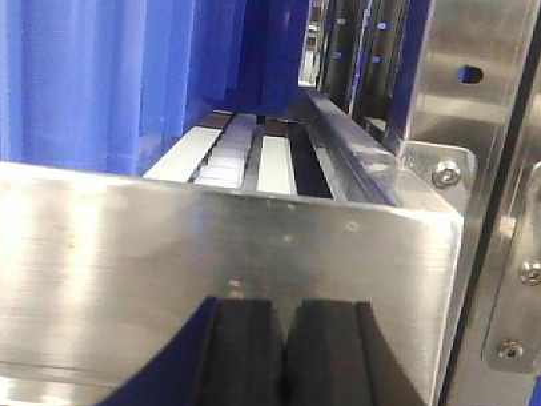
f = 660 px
Prompt: What is the depth value of the spot at (197, 338)? (Unit: centimeters)
Response: 9.7

Prompt: Pick the farther one: the spot at (471, 348) or the spot at (443, 65).
Response: spot at (471, 348)

Prompt: From this vantage point, how far off is the spot at (224, 324)? (Unit: centimeters)
Response: 10.2

